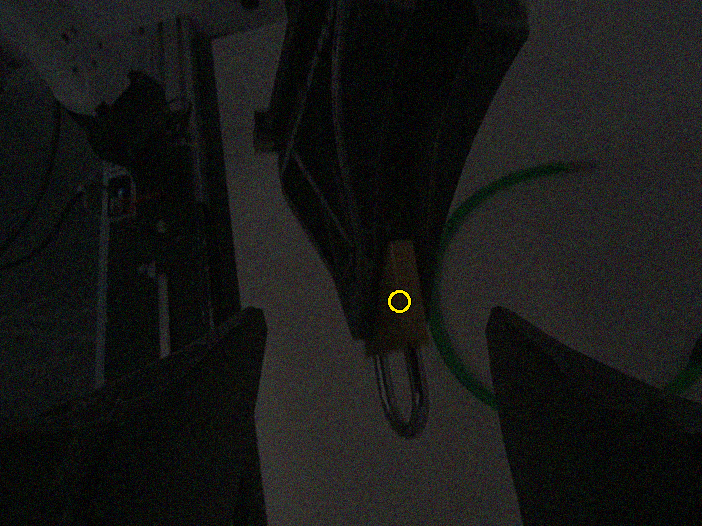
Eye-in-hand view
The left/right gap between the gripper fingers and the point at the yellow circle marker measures 0.8 centimeters to the right.
